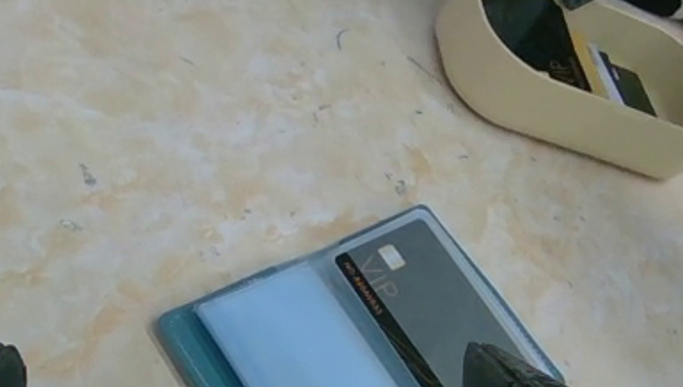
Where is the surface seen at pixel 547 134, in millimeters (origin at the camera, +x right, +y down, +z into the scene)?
(114, -32, 458)

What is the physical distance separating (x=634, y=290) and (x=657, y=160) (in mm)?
98

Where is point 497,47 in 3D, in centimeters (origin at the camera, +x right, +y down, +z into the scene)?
(8.0, -7.6, 42.7)

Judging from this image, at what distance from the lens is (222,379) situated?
25.7 cm

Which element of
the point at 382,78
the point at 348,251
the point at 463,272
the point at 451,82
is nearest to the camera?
the point at 348,251

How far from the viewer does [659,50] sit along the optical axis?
543mm

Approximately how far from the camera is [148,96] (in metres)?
0.33

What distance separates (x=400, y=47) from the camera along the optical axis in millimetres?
456

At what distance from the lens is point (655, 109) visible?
541 millimetres

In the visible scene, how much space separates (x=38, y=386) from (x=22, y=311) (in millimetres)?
27

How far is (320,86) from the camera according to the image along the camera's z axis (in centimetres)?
39.6

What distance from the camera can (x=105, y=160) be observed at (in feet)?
0.98

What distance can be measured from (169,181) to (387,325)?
0.10 metres

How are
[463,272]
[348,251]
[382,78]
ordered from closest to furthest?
[348,251], [463,272], [382,78]

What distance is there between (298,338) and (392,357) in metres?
0.04

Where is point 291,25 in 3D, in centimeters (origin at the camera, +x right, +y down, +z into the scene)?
(-2.8, -8.8, 41.5)

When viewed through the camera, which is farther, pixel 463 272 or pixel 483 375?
pixel 463 272

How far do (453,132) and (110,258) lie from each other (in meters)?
0.22

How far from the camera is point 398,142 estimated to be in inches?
15.78

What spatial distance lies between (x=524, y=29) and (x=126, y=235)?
302mm

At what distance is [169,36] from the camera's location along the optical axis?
1.187 feet

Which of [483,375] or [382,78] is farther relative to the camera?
[382,78]
